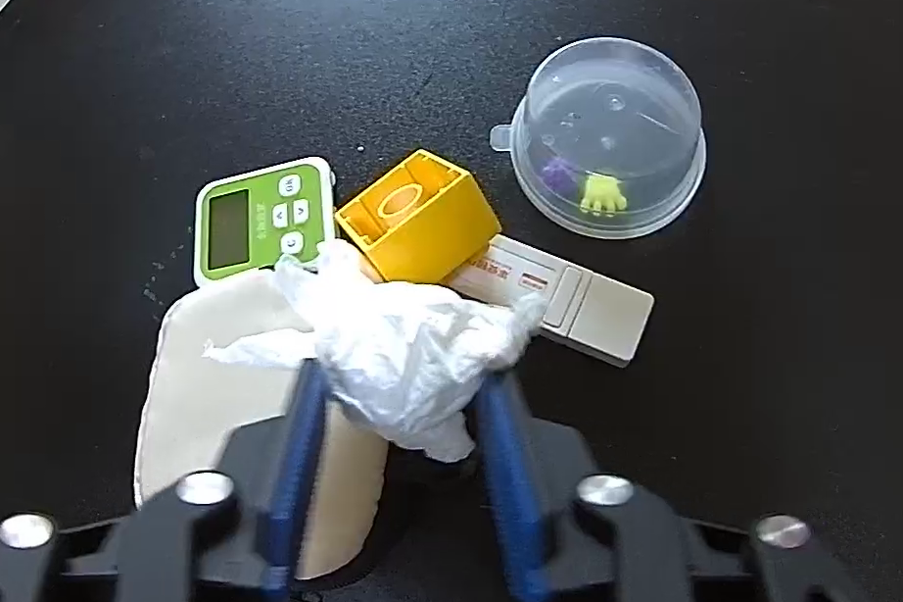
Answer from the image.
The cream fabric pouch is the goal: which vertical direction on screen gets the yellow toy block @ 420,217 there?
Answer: Down.
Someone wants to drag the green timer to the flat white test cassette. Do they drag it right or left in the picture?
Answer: Right.
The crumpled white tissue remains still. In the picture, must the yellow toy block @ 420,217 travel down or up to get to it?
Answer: Down.
